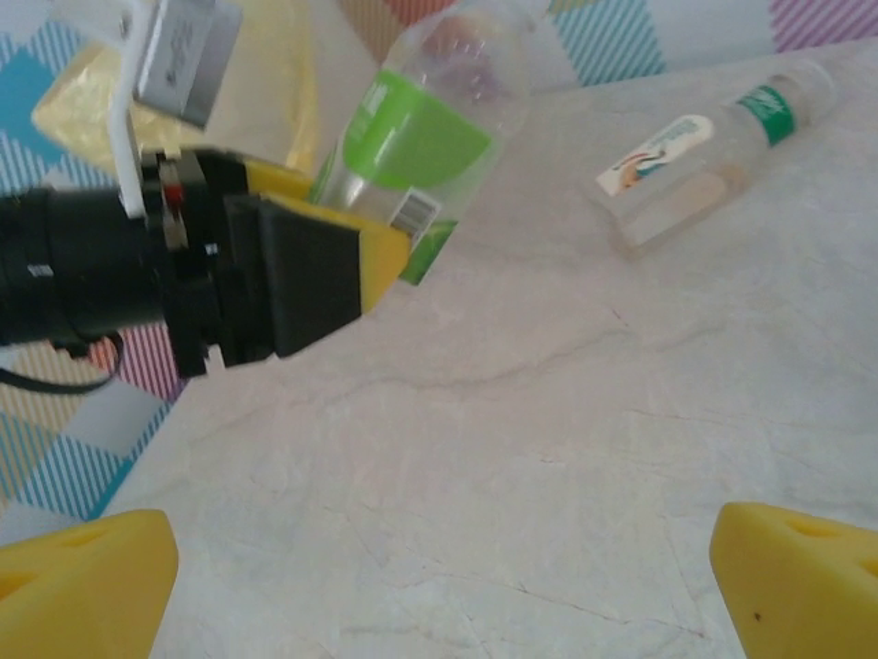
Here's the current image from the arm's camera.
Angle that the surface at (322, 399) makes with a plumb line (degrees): 90
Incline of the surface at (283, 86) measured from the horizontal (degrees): 82
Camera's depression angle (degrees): 42
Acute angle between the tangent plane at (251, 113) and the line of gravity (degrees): 6
